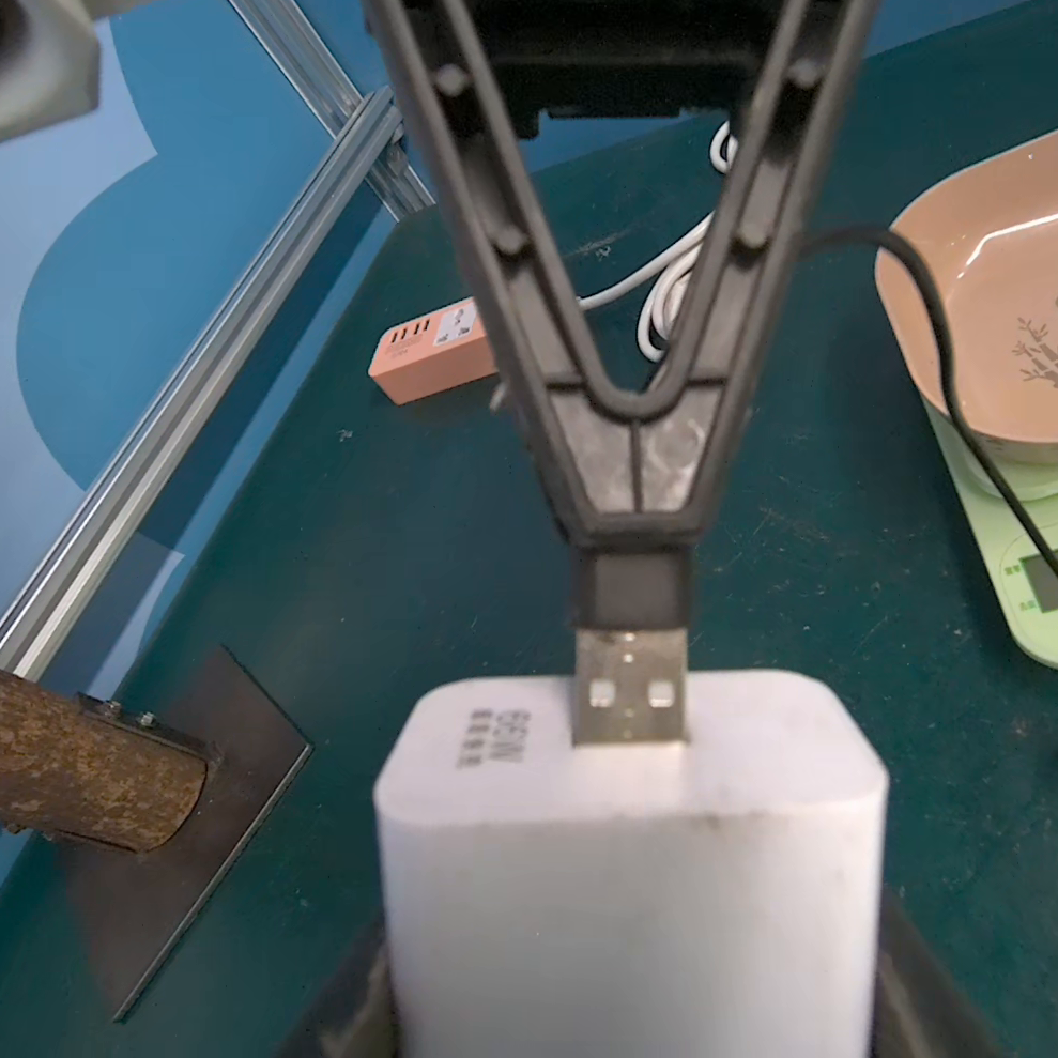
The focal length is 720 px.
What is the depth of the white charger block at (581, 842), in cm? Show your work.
Physical size: about 4.6 cm
Edges: (378, 842), (884, 842)
Apparent size = 884 - 378 = 506 px
Depth = focal length * physical size / apparent size = 720 * 4.6 / 506 = 6.5 cm
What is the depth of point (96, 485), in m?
0.488
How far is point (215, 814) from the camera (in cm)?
38.0
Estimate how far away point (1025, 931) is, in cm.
21.5
